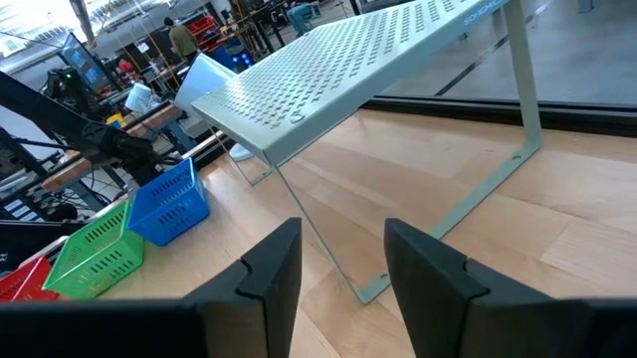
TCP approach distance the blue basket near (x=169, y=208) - 32.1 cm.
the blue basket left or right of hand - Left.
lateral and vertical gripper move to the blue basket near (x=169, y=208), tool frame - Left 22.3 cm, down 14.9 cm.
